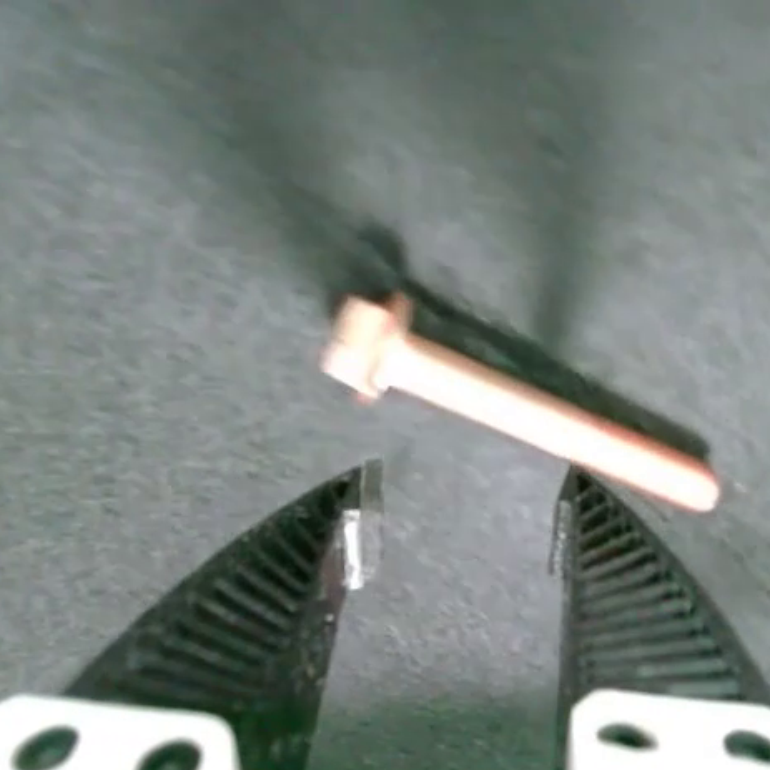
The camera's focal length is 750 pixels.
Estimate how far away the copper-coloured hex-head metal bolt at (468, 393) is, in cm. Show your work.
Physical span ≈ 6.9 cm
Endpoints: (336, 320), (647, 493)
Apparent span = √((647 - 336)² + (493 - 320)²) = 356 px
Depth = focal length · physical span / apparent span = 750 · 6.9 / 356 = 14.5 cm
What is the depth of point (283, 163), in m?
0.13
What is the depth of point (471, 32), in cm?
11.5
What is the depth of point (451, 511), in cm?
15.6
